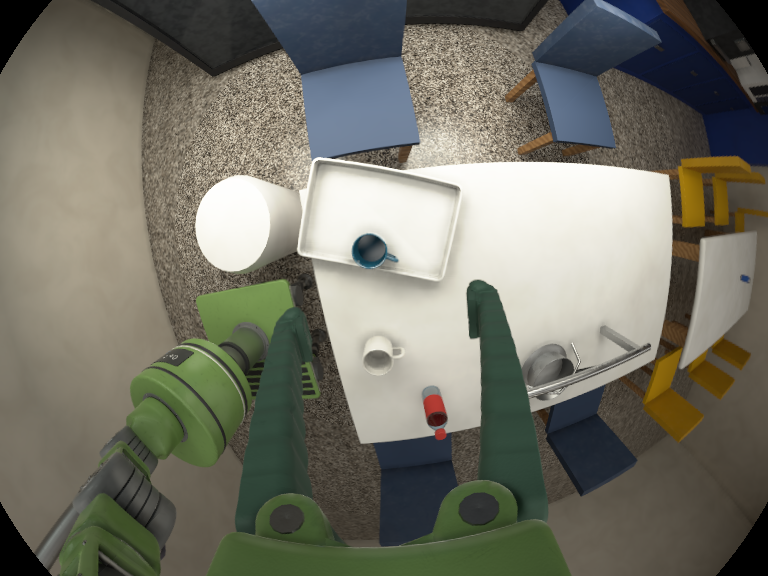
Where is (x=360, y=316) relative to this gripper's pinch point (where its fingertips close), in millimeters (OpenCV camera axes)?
(-74, 63, 572)

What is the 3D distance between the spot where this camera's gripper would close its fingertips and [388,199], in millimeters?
549

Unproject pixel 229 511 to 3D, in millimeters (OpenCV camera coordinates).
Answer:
(-1442, 2086, 1539)

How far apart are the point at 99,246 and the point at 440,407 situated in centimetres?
211.7

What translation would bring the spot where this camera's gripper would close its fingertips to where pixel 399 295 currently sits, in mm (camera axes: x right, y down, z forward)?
(43, -2, 554)

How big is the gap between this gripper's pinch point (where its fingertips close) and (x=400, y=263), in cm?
53.4

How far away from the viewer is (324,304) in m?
0.80

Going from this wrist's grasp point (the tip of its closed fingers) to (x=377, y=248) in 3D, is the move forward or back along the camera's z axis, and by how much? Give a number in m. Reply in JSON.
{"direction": "forward", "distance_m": 0.507}

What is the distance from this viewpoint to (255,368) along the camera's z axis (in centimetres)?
111.8

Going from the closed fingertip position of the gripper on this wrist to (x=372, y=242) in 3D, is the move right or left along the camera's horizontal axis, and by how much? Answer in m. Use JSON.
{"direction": "left", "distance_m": 0.035}

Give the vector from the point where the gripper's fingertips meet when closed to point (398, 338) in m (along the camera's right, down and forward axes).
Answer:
(0.043, 0.134, 0.589)

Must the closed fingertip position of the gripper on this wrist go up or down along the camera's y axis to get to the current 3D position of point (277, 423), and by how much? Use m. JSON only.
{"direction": "down", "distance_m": 0.028}

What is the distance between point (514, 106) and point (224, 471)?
369.7 cm

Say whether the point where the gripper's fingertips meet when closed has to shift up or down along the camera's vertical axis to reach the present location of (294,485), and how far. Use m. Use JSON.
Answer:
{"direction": "down", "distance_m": 0.036}

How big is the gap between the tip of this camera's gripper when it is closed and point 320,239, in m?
0.56

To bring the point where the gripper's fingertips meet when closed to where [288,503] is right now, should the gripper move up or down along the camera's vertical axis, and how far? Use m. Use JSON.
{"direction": "down", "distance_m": 0.031}

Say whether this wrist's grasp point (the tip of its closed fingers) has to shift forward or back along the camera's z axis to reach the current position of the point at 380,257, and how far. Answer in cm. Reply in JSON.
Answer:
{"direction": "forward", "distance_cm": 51.4}

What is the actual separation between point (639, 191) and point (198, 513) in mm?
3414

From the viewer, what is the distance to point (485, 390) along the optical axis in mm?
92

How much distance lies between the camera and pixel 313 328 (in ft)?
5.30
